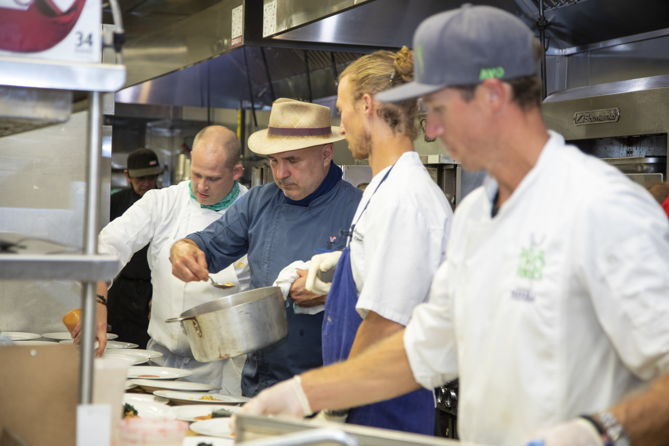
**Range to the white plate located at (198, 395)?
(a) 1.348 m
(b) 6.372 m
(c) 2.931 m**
c

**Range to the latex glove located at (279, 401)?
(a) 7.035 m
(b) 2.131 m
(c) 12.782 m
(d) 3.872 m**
b

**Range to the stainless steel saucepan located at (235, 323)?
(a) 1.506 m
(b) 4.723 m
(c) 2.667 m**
c

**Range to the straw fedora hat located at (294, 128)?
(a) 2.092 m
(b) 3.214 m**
b

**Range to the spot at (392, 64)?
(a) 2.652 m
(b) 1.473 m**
a

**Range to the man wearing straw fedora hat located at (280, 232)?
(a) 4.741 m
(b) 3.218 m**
b

